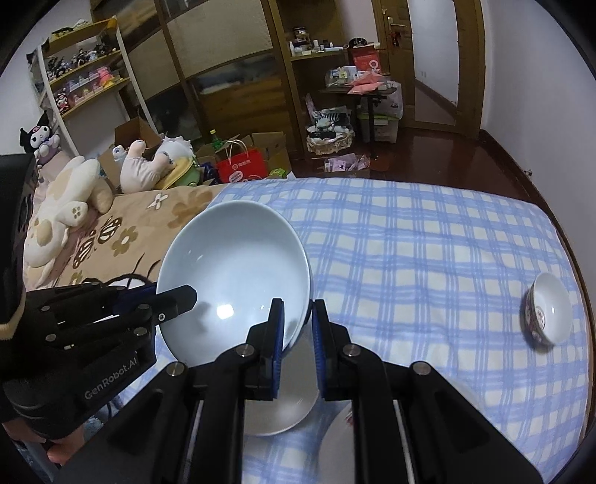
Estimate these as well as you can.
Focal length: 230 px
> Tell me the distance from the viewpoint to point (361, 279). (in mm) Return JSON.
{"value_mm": 324}
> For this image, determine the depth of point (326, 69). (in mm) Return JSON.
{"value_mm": 1086}
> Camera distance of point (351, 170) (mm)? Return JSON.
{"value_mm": 1120}
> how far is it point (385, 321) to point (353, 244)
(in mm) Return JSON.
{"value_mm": 142}
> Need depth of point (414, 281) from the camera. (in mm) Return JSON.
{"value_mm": 297}
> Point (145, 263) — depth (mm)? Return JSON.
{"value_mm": 452}
